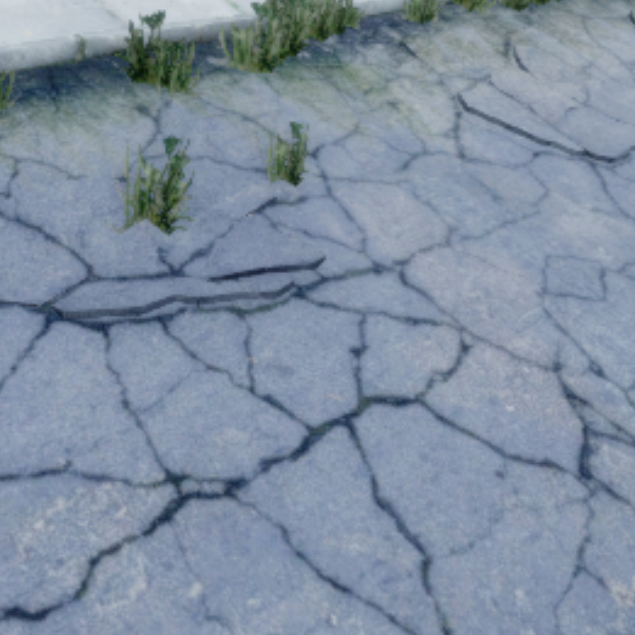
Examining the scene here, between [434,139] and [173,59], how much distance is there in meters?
1.77

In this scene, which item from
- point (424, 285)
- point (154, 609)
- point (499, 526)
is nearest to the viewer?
point (154, 609)

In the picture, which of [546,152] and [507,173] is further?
[546,152]

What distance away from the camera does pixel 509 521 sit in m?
3.18

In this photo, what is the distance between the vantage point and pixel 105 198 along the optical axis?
12.6 feet

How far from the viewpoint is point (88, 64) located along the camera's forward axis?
4.73 m

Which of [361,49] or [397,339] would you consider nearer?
[397,339]

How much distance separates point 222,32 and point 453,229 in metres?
2.02

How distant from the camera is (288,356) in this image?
348 centimetres

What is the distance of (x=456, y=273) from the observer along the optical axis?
4165 millimetres

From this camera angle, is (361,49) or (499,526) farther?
(361,49)

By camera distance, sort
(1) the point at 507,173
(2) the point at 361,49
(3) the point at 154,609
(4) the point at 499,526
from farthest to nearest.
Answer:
(2) the point at 361,49 → (1) the point at 507,173 → (4) the point at 499,526 → (3) the point at 154,609

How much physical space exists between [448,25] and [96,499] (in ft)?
17.1

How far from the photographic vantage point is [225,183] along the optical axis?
4.15 meters

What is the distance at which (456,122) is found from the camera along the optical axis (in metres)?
5.31

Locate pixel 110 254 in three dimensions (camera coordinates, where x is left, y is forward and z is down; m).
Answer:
(0.98, 3.62, -0.31)

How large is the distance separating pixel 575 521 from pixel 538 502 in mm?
153

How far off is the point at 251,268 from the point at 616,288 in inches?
82.3

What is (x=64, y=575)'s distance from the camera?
2.60 meters

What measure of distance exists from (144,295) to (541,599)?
199 cm

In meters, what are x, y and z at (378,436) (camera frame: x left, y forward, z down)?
(-0.24, 3.30, 0.47)

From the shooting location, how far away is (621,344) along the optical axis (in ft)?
13.4

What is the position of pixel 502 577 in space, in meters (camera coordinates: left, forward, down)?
(-0.67, 3.01, 0.93)
